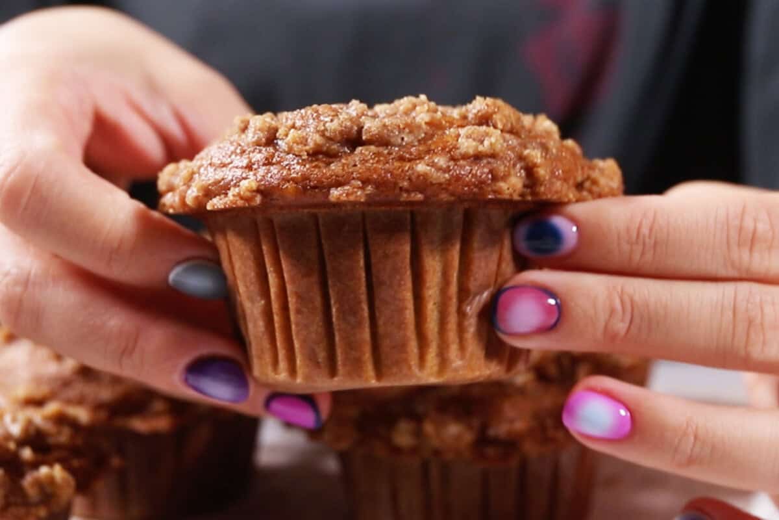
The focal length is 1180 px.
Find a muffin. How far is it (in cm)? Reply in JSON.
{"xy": [376, 233], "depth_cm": 21.1}
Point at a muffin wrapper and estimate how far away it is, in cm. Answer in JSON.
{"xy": [370, 293], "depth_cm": 21.8}
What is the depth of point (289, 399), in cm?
24.2
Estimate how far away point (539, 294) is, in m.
0.216
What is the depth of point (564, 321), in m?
0.217
